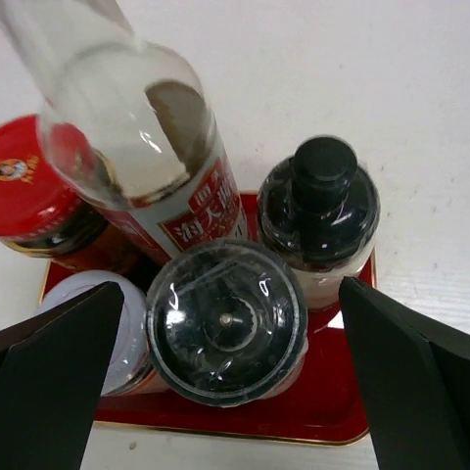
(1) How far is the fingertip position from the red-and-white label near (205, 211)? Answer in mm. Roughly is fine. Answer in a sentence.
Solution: The gap is 35 mm.
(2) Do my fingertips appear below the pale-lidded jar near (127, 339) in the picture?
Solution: No.
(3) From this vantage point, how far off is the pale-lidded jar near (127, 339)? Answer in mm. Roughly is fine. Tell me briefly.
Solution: 179 mm or so.
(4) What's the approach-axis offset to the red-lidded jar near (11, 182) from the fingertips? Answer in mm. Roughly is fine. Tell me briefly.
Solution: 51 mm ahead.
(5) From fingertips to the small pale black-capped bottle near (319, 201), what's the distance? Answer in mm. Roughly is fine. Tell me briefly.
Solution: approx 50 mm
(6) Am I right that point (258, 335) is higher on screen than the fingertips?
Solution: No.
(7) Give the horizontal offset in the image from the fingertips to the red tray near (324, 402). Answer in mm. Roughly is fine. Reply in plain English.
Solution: 58 mm right to line up with the red tray near (324, 402).
